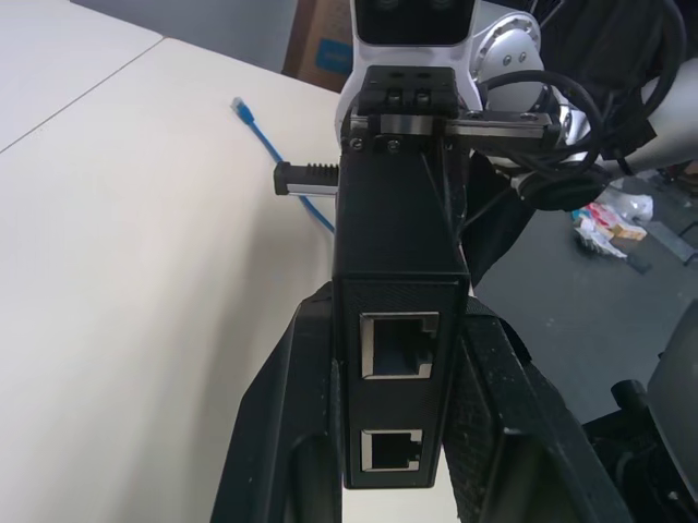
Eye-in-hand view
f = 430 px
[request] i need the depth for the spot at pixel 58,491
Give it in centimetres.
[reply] around 19.5cm
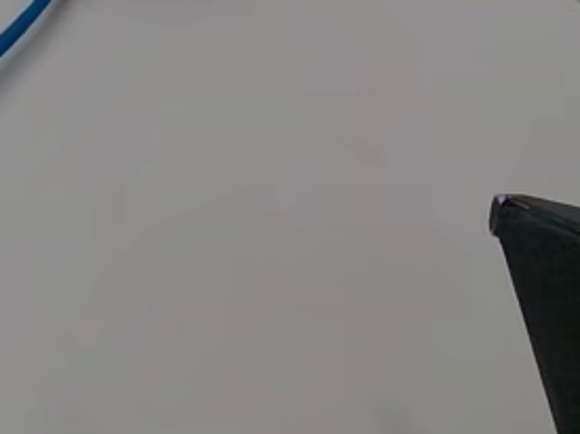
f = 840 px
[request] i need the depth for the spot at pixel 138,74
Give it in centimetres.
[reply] around 24.0cm
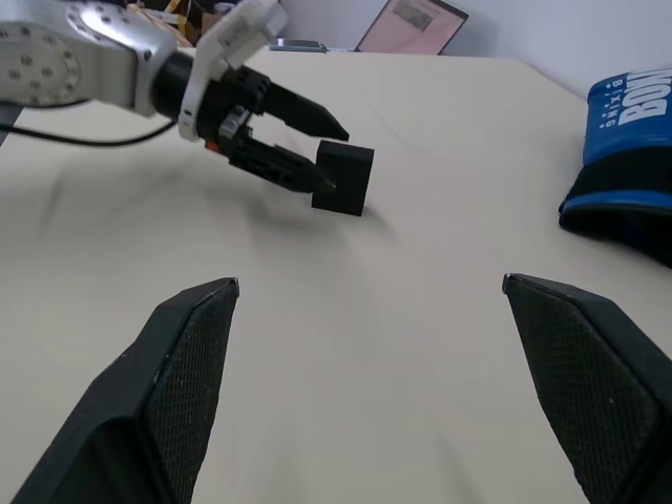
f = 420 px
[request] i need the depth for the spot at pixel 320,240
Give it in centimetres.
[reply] around 34.1cm
